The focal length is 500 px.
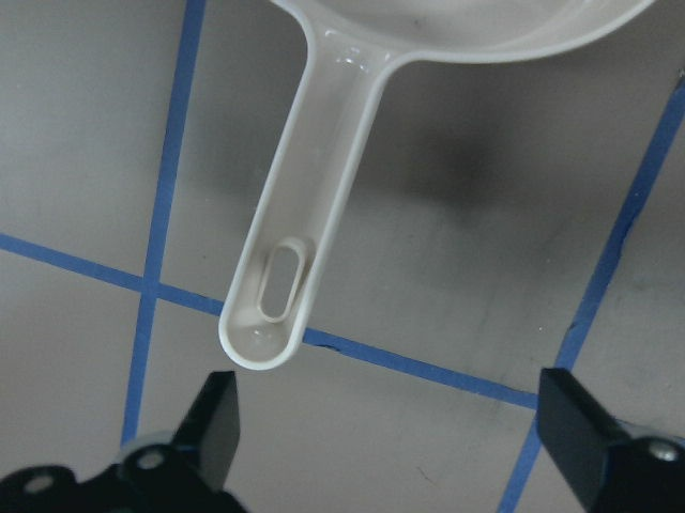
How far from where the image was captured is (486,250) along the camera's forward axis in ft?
0.871

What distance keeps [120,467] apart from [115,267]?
0.221 meters

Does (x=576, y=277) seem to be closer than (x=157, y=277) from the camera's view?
Yes

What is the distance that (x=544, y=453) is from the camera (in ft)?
0.963

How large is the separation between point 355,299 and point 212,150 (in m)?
0.112

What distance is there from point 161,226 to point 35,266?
85 mm

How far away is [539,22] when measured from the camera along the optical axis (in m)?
0.234

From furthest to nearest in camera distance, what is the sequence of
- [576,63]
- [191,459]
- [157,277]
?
[157,277] → [576,63] → [191,459]

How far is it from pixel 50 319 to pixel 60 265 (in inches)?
1.44

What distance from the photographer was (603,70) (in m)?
0.237

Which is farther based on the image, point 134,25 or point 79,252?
point 79,252

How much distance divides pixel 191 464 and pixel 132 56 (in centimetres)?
23.3

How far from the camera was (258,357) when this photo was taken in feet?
0.625

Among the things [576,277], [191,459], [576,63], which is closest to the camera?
[191,459]

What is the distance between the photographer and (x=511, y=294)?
270 mm

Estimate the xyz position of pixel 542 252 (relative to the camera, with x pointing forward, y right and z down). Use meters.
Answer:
(0.263, 0.100, -0.001)

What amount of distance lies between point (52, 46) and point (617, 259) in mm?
315

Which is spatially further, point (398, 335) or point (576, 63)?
point (398, 335)

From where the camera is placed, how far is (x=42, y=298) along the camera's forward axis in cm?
30.2

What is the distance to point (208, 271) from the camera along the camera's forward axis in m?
0.286

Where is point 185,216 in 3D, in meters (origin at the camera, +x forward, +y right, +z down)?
(0.278, -0.092, -0.022)

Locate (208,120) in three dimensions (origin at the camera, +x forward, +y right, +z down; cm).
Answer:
(26.3, -7.5, -7.1)

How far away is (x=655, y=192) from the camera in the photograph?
249mm
